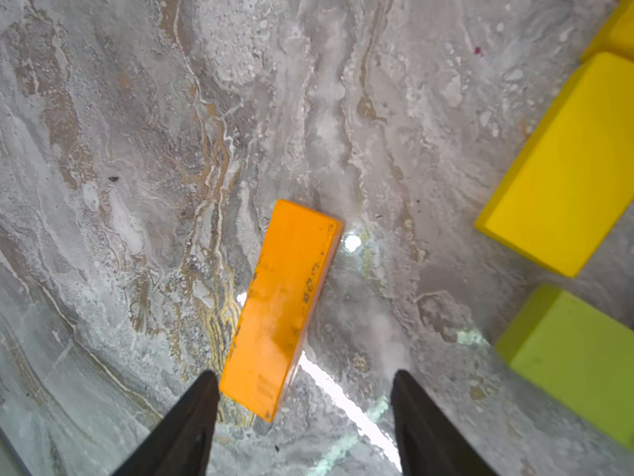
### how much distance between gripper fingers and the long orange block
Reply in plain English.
My estimate: 3.2cm.

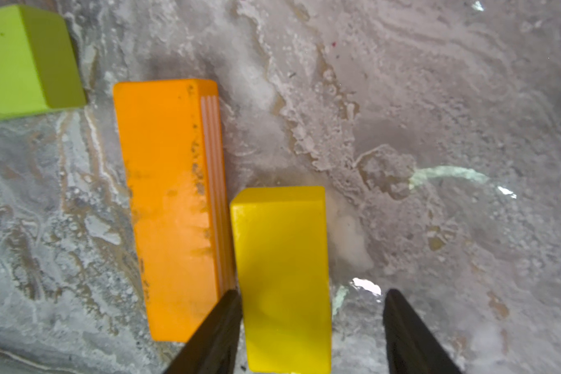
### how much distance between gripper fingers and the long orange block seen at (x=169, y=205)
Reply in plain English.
My estimate: 5.7cm.

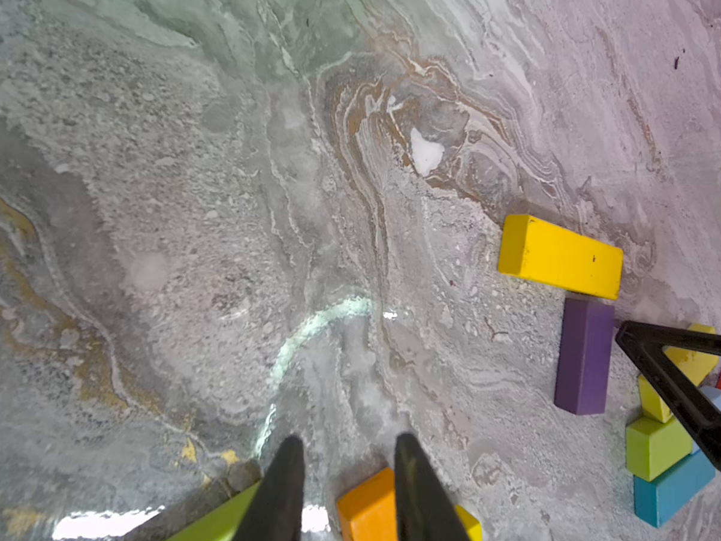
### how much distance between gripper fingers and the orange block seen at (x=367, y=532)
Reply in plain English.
My estimate: 9.1cm.

